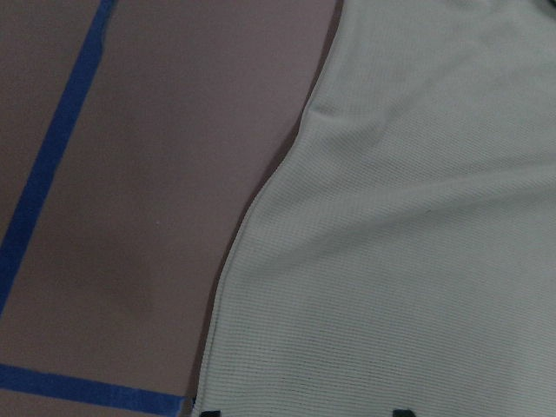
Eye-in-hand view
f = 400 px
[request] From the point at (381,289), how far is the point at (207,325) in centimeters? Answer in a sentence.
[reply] The point at (381,289) and the point at (207,325) are 10.2 centimeters apart.
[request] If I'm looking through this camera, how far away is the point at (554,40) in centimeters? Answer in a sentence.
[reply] The point at (554,40) sits 30.9 centimeters from the camera.
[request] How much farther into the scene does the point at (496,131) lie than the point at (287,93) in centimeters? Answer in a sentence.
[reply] Along the optical axis, the point at (496,131) lies beyond the point at (287,93) by 4.7 centimeters.
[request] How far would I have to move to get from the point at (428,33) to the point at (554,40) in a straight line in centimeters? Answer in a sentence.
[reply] The estimated distance from the point at (554,40) to the point at (428,33) is 12.0 centimeters.
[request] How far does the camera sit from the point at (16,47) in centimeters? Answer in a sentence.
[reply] From the viewpoint of this photo, the point at (16,47) is 18.8 centimeters away.
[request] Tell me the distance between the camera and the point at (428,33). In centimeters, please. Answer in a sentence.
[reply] The distance between the camera and the point at (428,33) comes out to 26.9 centimeters.
